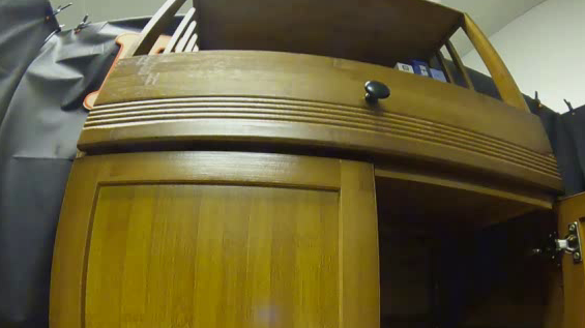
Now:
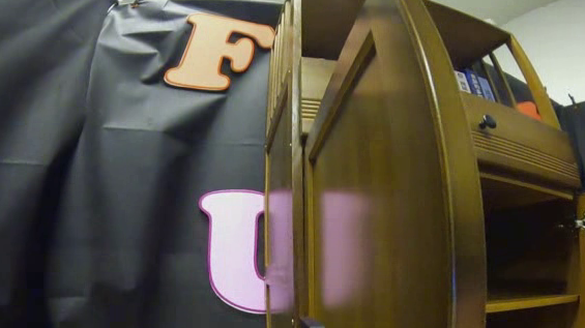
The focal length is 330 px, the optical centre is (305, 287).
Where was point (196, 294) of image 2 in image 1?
out of view
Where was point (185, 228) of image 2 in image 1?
hidden
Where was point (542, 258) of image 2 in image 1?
[515, 301]
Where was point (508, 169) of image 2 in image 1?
[417, 158]
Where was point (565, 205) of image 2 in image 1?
[543, 218]
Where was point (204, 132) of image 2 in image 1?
hidden
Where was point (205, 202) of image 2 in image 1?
hidden
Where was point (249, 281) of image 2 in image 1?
hidden
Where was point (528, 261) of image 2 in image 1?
[494, 304]
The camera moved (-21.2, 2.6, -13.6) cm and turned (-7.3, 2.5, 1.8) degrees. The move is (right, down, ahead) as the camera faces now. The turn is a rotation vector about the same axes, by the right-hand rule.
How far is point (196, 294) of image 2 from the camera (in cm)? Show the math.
In image 1: out of view, so can't triangulate
Estimated depth ≈ 66.3 cm
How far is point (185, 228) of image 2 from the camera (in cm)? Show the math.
In image 1: hidden, so can't triangulate
Estimated depth ≈ 64.0 cm
